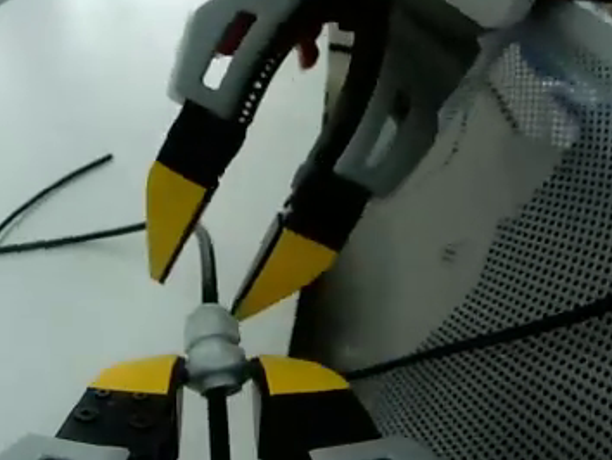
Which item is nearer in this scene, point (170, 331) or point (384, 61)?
point (384, 61)

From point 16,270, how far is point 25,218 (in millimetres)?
59

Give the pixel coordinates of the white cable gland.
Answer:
(215, 353)

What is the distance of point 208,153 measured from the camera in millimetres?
108

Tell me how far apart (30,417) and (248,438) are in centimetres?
14.2

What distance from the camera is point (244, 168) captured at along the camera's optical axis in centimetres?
33.2

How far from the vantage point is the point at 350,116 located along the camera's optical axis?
4.28 inches

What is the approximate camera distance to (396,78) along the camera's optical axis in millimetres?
101

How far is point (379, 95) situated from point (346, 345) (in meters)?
0.17

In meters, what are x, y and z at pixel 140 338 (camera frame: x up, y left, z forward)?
(-0.075, 0.106, 0.218)

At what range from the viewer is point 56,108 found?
1.214ft

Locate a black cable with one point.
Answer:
[206, 267]

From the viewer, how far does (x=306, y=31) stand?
0.11 meters

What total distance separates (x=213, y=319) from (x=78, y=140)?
32.6cm

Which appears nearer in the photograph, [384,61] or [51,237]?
[384,61]

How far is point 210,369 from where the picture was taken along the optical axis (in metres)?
0.11

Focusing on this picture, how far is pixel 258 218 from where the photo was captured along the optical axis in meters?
0.30

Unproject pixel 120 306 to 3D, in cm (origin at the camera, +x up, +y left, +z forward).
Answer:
(-5.7, 12.7, 23.0)

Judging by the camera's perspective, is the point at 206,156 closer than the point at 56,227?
Yes
